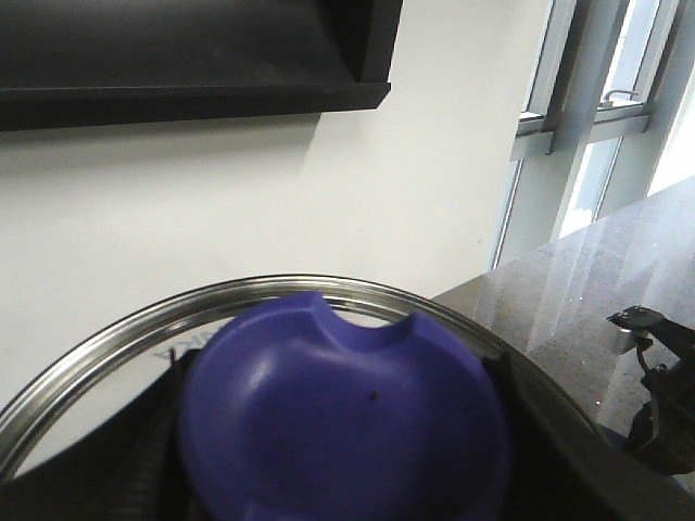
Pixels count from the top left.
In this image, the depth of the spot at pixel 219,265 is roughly 48 centimeters.
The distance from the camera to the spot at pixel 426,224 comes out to 70 centimeters.
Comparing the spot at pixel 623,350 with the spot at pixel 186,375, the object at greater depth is the spot at pixel 623,350.
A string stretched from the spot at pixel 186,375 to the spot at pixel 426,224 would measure 62 centimeters.
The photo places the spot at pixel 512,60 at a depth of 70 centimeters.
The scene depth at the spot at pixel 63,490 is 6 centimeters.
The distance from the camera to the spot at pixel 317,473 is 9 centimeters.
